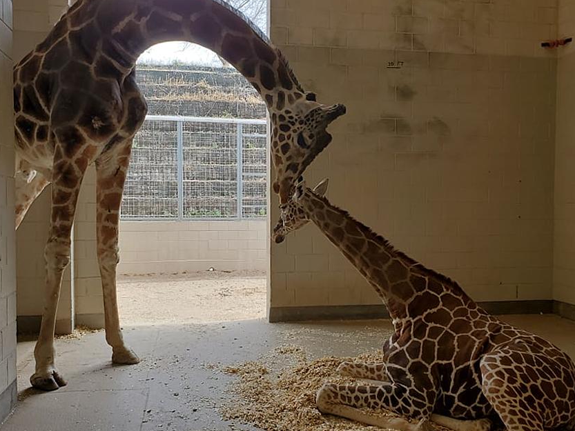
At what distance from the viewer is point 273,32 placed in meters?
4.66

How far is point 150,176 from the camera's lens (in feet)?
27.4

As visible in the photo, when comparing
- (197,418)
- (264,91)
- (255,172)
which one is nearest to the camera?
(197,418)

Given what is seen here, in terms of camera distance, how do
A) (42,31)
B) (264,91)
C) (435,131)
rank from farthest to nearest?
(435,131) > (42,31) > (264,91)

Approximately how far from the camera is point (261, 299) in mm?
6134

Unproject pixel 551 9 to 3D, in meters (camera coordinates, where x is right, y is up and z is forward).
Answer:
(2.69, 2.11, 5.14)

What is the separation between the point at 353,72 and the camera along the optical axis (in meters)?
4.80

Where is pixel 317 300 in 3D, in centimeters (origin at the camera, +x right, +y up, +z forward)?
(28, -81, 478)

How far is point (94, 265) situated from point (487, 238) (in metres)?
3.77

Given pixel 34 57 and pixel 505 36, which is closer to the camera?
pixel 34 57

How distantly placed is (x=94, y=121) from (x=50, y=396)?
159 cm

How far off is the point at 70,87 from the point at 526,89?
170 inches

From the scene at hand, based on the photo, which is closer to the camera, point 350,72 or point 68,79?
point 68,79

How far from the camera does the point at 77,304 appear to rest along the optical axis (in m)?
4.36

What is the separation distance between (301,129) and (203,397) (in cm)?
162

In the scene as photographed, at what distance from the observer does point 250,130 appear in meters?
8.74

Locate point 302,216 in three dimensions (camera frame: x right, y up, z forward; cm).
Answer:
(8, 0, 275)

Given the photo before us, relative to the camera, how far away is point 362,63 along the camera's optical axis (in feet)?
15.8

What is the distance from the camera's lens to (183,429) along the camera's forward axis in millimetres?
2436

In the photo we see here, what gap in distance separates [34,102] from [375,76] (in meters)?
3.04

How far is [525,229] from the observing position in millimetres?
5126

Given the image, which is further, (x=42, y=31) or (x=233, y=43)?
(x=42, y=31)

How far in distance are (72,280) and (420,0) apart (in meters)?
4.15
